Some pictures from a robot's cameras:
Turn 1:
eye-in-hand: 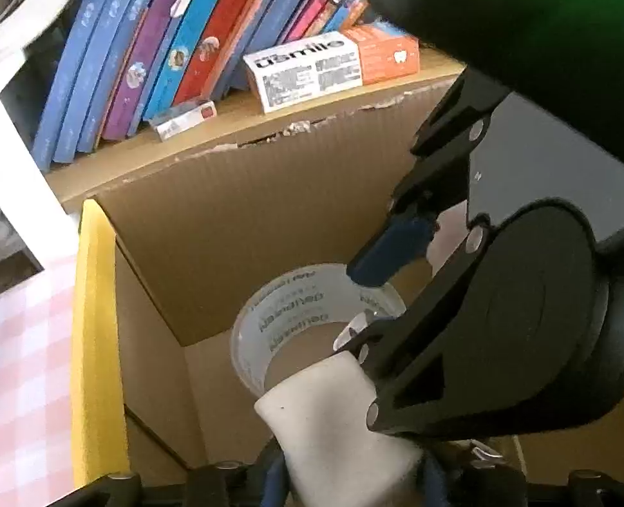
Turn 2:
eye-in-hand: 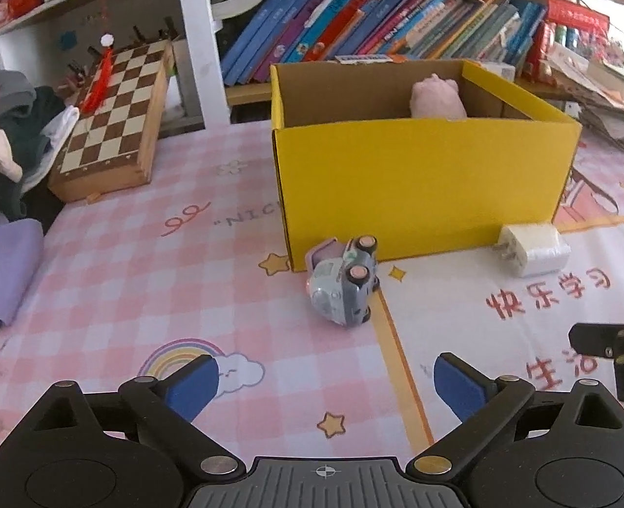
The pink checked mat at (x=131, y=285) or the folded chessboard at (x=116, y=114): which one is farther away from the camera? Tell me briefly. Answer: The folded chessboard is farther.
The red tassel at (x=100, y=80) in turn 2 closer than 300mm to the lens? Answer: no
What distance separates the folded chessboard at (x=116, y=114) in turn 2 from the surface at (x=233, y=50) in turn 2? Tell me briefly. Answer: Roughly 242mm in a straight line.
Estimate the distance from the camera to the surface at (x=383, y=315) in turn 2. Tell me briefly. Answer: Approximately 248mm.
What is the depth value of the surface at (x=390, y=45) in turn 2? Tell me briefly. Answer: 568mm from the camera.
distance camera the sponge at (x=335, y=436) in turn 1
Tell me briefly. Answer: It's 128mm away.
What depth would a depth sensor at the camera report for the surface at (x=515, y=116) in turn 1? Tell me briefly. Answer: Around 110mm.
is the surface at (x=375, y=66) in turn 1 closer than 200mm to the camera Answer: no
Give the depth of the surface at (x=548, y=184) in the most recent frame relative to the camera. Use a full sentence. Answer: The surface at (x=548, y=184) in the most recent frame sits about 252mm away.
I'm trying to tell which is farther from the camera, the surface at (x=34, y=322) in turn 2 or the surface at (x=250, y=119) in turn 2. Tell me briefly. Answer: The surface at (x=250, y=119) in turn 2 is further away.
